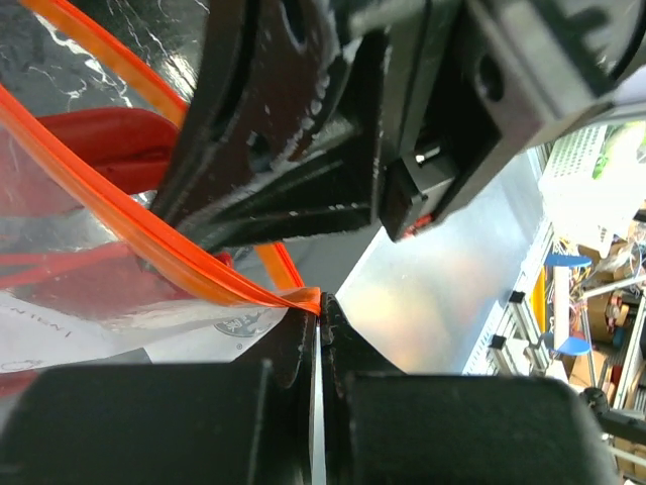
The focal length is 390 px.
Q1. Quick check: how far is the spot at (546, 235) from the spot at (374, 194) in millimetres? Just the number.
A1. 952

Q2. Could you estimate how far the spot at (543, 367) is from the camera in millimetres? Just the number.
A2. 911

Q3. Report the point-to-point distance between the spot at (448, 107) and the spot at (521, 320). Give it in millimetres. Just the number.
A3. 856

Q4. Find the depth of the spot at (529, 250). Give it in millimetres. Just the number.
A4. 852

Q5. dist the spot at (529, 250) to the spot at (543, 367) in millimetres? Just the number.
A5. 288

